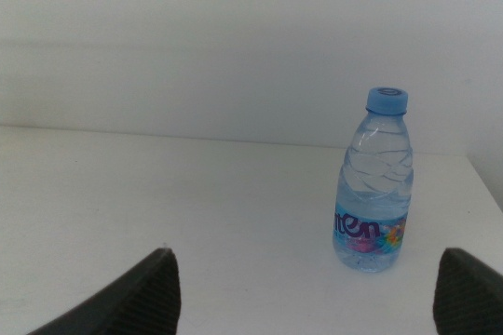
(1) Checking alignment with the bottle: does the arm go left or right?
Solution: Right.
(2) After going 12 centimetres forward, am I still short of the bottle? Reply YES or NO.
Solution: YES.
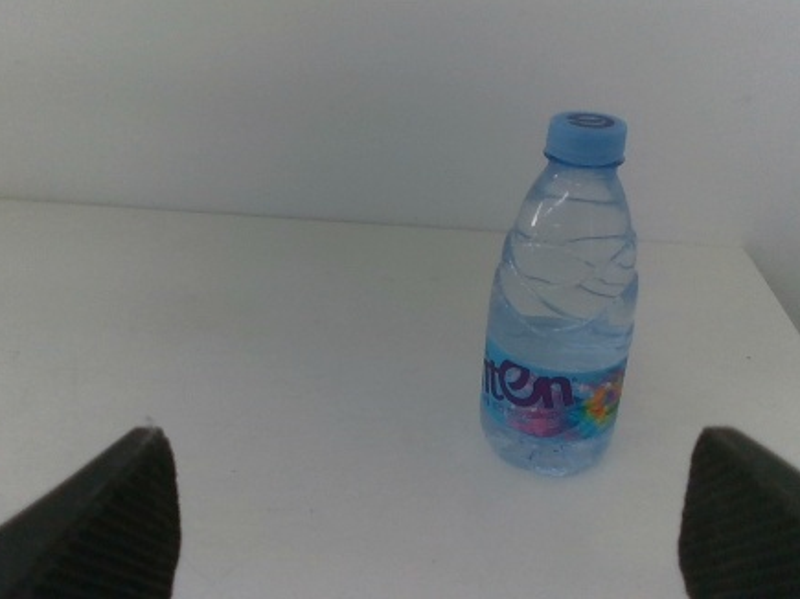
(3) Checking alignment with the bottle: does the arm go left or right?
Solution: Right.
(4) After going 50 centimetres forward, am I still short of the bottle? Reply YES or NO.
Solution: NO.
